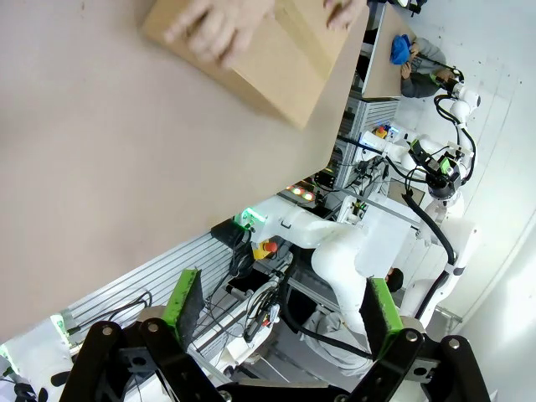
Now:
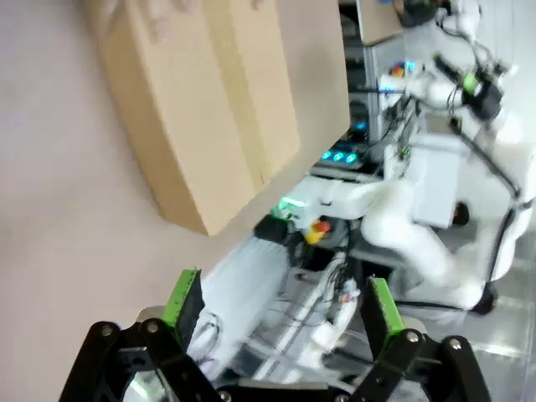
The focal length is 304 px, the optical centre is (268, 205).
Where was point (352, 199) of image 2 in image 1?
[309, 230]
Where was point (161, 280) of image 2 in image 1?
[130, 241]
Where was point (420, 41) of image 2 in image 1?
[412, 112]
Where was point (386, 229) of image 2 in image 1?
[332, 265]
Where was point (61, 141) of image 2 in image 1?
[103, 74]
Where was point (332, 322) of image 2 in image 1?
[247, 340]
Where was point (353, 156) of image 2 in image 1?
[311, 195]
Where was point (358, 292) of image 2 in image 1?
[277, 319]
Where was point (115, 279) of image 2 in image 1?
[92, 223]
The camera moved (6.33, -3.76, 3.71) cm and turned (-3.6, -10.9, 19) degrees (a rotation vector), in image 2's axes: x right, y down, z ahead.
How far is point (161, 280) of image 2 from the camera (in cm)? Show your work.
In image 1: (130, 241)
Lens distortion: too large to triangulate
Depth by eye ≈ 46.1 cm
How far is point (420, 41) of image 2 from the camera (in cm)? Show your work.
In image 1: (412, 112)
Lens distortion: too large to triangulate
Depth by eye ≈ 230.1 cm
